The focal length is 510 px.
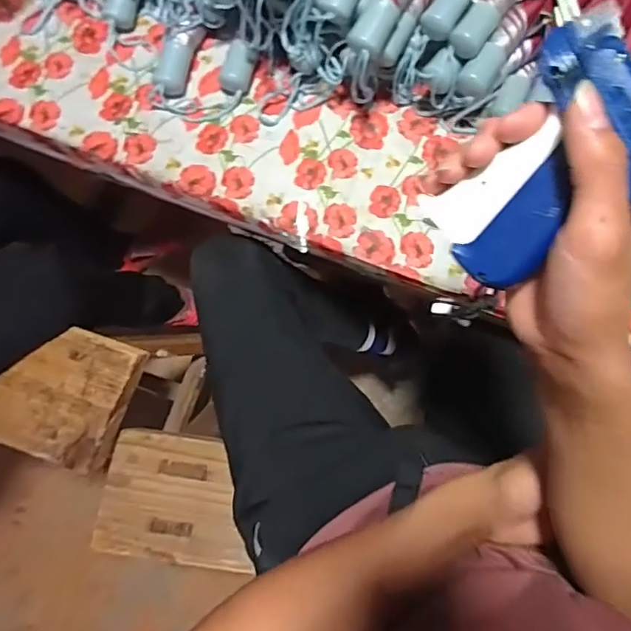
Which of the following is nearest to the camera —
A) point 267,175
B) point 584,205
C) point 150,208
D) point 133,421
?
point 584,205

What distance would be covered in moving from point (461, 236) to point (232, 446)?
0.413m

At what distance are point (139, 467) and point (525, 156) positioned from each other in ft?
2.028

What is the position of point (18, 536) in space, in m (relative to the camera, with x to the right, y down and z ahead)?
(-0.662, 0.481, 1.387)

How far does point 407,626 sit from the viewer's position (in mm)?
378

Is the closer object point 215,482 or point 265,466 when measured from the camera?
point 265,466

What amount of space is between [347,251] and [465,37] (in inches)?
10.78

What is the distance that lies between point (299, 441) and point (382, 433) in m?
0.087

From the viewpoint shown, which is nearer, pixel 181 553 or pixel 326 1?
pixel 326 1

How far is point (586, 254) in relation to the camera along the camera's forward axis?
0.205 meters

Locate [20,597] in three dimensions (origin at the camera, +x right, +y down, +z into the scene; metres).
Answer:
(-0.632, 0.596, 1.358)

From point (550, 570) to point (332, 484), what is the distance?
205mm

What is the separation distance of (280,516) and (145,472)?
234 mm

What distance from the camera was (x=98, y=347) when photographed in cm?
83.1

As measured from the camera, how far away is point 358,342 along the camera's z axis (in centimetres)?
92.6

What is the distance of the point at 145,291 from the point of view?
1096 mm

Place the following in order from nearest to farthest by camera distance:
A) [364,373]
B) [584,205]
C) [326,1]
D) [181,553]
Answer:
[584,205] < [326,1] < [181,553] < [364,373]

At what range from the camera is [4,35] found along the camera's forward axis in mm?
680

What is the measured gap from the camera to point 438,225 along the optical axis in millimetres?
268

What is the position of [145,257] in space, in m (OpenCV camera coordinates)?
(-0.420, -0.161, 1.357)

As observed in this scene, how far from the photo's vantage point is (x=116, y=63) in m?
0.655

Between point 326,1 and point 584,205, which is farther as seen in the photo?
point 326,1

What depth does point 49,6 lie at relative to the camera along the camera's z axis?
2.218 feet
